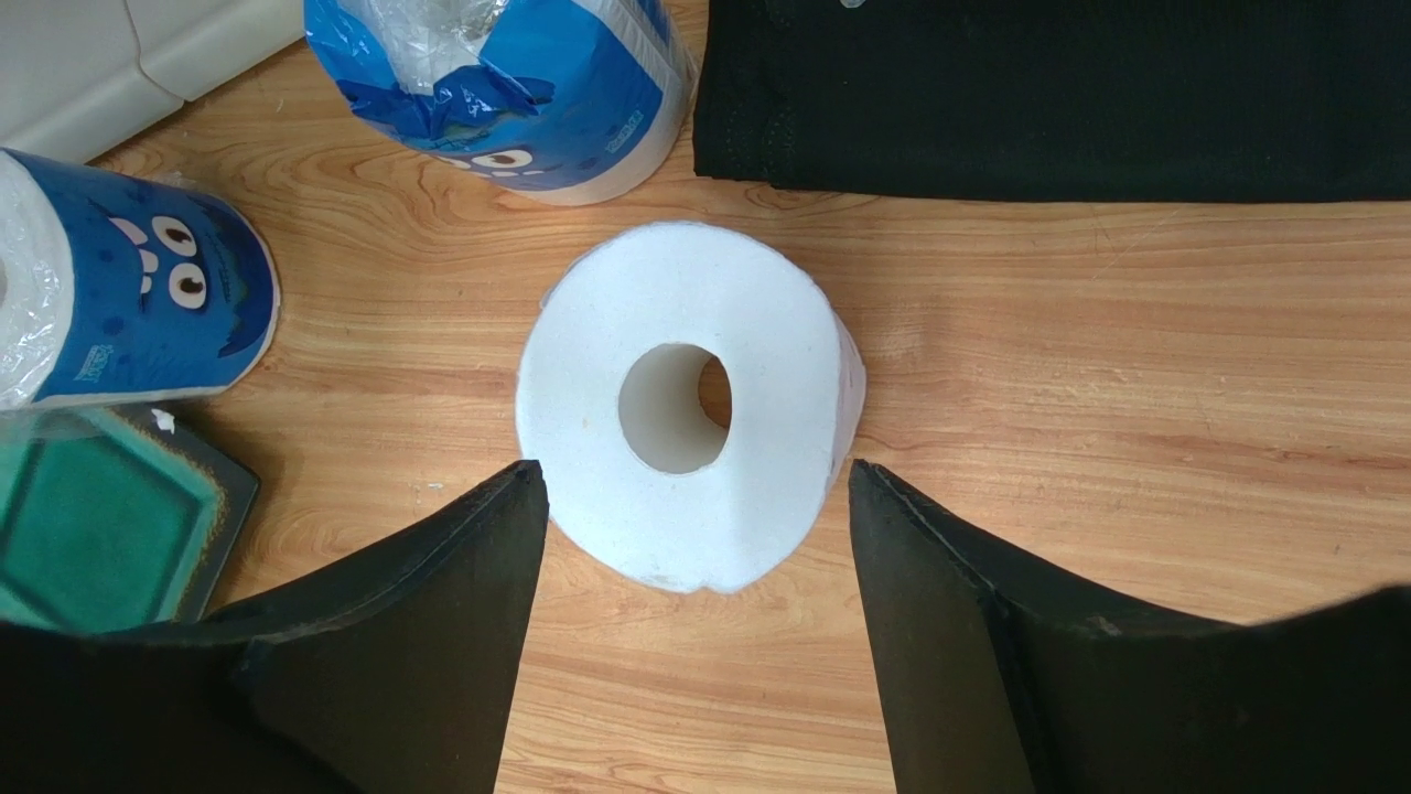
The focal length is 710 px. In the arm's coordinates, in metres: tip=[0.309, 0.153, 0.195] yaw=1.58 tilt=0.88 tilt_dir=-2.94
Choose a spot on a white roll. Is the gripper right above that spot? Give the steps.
White roll: pixel (688, 497)
Spot straight below the gripper: (745, 446)
Offset right in the picture ≈ -0.018 m
Offset up in the picture ≈ -0.016 m
Picture right, in the arm's axes = (cos(yaw), sin(yaw)) = (cos(1.58), sin(1.58)) = (-0.009, 1.000)
Picture up, in the arm's axes = (-sin(yaw), cos(yaw)) = (-1.000, -0.009)
Move = offset right * picture right + offset up * picture up = -0.018 * (-0.009, 1.000) + (-0.016) * (-1.000, -0.009) = (0.016, -0.018) m
Goal = tip + move = (0.309, 0.153) + (0.016, -0.018) = (0.325, 0.135) m
Distance to move = sqrt(0.016^2 + (-0.018)^2) = 0.024 m
Lined up (within 0.02 m)? 0.024 >= 0.02, so no
